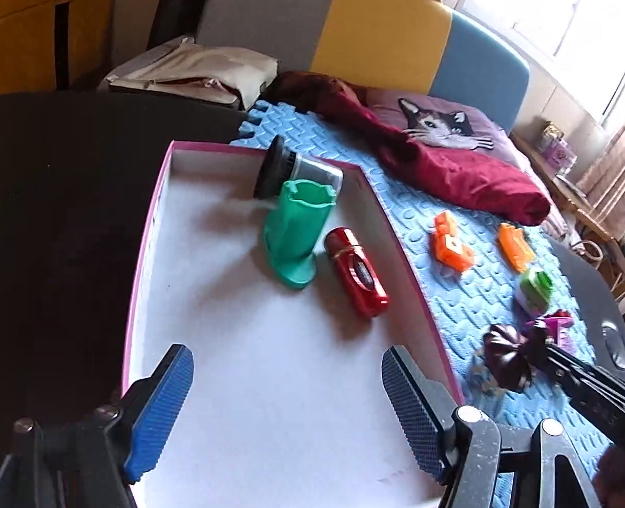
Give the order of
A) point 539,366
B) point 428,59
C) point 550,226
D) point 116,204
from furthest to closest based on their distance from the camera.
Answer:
point 428,59 → point 550,226 → point 116,204 → point 539,366

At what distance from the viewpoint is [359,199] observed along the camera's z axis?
303 mm

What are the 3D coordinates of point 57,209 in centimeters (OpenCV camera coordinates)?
(-23.3, -4.4, 21.8)

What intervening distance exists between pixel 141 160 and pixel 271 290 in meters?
0.21

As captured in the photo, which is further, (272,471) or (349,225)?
(349,225)

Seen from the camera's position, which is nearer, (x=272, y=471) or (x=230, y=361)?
(x=272, y=471)

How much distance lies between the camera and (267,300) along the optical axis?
209 mm

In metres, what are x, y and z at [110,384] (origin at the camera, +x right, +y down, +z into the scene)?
(-0.117, 0.076, 0.146)

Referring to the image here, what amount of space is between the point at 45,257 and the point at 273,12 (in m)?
0.91

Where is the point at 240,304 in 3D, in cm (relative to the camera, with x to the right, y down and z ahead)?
(-4.7, 3.3, 20.0)

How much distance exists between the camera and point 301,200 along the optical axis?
21.7cm

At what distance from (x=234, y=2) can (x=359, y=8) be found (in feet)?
1.22

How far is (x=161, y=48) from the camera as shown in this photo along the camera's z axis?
639 millimetres

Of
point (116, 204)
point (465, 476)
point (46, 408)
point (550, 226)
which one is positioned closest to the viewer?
point (465, 476)

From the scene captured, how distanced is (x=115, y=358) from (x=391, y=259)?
0.22 m

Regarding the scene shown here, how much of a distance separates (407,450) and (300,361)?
92 mm

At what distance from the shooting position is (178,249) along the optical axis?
213mm

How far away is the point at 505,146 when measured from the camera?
679 mm

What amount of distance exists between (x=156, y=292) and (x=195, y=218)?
76 millimetres

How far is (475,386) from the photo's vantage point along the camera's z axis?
0.22m

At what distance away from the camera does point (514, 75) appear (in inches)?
32.18

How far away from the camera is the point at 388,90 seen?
0.82 meters

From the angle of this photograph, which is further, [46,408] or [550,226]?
[550,226]
